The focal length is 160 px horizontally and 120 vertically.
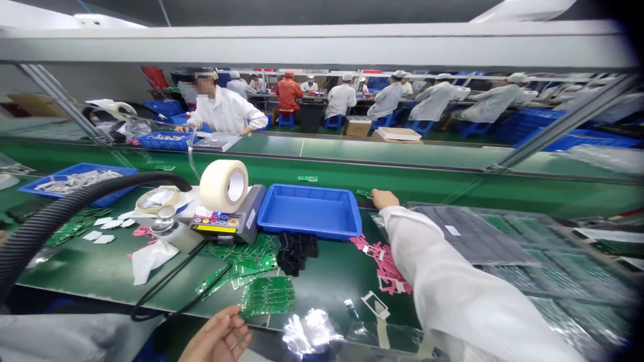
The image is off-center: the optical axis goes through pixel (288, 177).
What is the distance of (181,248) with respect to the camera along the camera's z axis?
354mm

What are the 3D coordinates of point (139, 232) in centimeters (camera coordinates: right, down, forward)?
(-39.0, 19.0, 41.1)

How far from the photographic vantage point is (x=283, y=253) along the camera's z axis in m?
0.352

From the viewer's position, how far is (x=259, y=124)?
47.58 inches

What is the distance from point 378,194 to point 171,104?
4.708m

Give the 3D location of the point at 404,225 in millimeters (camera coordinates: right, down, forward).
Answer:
(254, 134, 338)

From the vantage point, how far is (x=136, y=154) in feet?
3.496

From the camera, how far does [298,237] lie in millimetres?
391

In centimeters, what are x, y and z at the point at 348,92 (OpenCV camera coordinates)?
(114.1, -211.4, 289.8)

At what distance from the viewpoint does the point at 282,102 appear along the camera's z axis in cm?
313.5

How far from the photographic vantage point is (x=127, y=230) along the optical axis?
440mm

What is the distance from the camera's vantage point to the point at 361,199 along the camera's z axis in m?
0.563

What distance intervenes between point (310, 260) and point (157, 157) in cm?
116.0

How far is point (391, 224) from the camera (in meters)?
0.365

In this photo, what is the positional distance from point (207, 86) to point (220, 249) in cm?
123.0

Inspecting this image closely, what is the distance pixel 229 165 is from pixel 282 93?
352.8cm
